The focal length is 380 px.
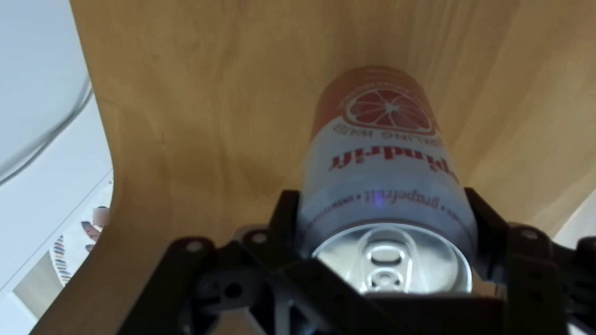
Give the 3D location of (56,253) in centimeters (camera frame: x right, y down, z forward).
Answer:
(-87.4, 31.1, 140.3)

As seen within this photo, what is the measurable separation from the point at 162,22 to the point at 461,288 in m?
0.217

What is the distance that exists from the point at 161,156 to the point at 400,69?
186mm

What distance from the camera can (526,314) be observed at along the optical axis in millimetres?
79

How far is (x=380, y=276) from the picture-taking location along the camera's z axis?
5.30 inches

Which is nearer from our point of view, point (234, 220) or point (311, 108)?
point (311, 108)

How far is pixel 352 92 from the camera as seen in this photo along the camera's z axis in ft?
0.597

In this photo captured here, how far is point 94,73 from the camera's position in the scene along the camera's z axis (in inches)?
10.17

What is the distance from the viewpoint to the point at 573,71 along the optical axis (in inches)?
8.45

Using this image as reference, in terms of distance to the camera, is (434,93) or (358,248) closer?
(358,248)

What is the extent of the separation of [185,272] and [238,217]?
0.727 feet

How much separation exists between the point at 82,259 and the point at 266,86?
1414 millimetres

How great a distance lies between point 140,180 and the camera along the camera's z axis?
0.311 meters

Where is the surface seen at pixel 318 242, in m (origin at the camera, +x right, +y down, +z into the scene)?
(0.007, 0.025, 0.127)

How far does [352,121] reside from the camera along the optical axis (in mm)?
158

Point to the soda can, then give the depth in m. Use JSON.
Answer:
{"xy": [382, 153], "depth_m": 0.136}

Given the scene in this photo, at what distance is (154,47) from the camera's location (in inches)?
9.68
